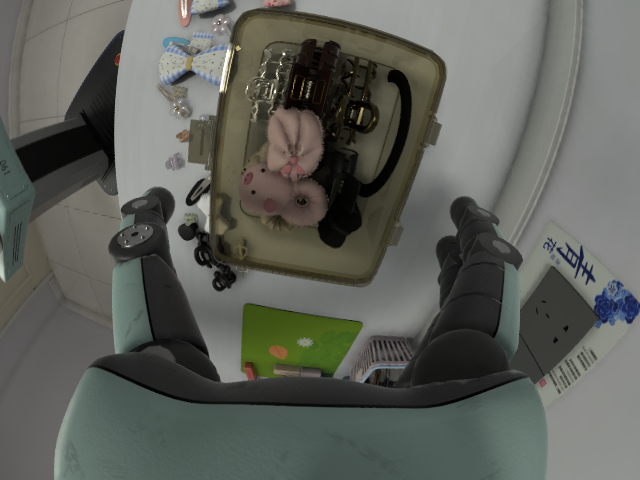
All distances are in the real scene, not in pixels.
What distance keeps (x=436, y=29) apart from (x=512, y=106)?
140mm

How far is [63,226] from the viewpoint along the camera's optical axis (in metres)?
1.112

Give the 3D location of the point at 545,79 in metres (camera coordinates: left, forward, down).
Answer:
(-0.295, 0.181, -0.210)

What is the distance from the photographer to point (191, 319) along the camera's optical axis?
6.6cm

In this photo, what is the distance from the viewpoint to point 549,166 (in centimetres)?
20.4

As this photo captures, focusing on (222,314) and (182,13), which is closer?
(182,13)

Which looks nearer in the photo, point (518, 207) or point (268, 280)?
point (518, 207)

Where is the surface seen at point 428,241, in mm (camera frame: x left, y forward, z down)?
(-151, 326, 2)

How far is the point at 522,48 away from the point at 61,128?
1.226 m

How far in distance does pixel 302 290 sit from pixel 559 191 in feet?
1.234

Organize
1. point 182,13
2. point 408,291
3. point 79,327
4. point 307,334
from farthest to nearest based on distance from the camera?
point 79,327 > point 307,334 > point 408,291 > point 182,13

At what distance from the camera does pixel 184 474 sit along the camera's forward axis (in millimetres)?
16

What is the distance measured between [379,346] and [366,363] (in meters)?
0.040

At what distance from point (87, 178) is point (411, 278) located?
1.029 metres

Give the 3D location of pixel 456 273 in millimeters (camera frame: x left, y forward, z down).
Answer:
(-74, 121, 18)

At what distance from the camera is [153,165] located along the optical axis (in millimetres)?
260

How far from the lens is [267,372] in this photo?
49.4 cm

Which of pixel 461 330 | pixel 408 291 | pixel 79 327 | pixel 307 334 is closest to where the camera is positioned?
pixel 461 330

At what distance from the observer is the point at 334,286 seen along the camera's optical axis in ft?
1.193

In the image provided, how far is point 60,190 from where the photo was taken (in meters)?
0.467

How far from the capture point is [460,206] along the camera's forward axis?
0.135 m

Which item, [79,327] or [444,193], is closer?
[444,193]

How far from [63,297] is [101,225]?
4.511 ft
